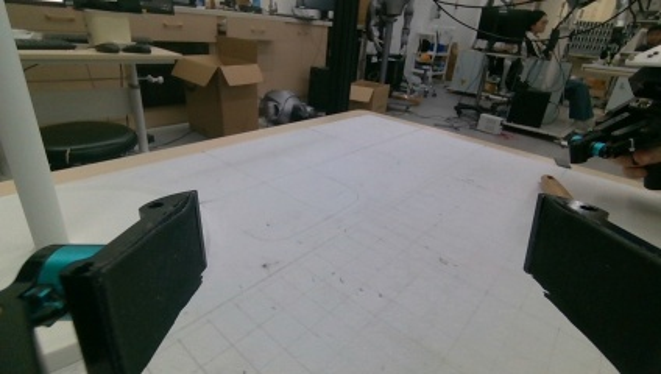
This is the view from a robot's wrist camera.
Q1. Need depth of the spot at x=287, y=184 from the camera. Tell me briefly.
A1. Looks like 39.7 centimeters.

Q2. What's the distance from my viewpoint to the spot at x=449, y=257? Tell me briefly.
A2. Roughly 29.4 centimeters.

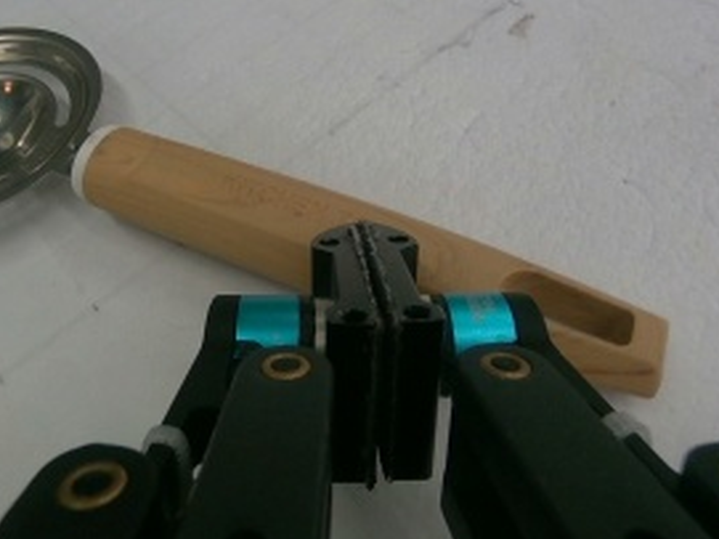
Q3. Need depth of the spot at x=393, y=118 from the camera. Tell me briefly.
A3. Looks like 14.3 centimeters.

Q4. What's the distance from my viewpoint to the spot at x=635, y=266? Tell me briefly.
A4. Roughly 11.9 centimeters.

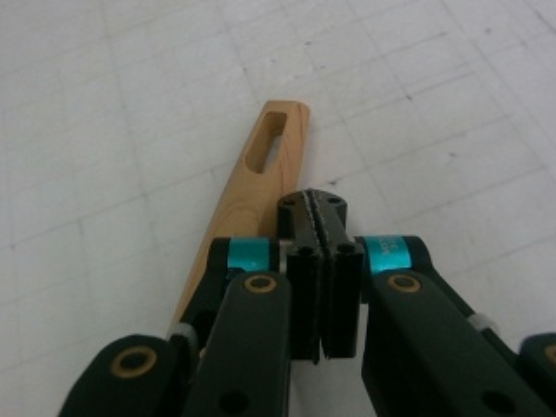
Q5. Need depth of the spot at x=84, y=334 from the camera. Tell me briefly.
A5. Looks like 11.1 centimeters.

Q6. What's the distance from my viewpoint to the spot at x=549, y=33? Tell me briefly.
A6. Roughly 13.0 centimeters.

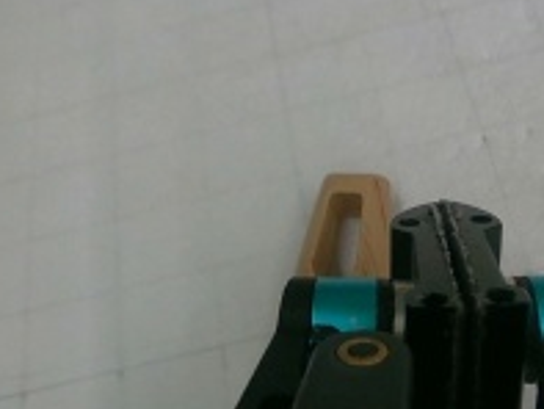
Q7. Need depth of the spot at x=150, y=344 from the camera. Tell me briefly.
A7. Looks like 14.4 centimeters.

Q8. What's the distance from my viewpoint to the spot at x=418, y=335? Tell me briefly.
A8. Roughly 7.1 centimeters.

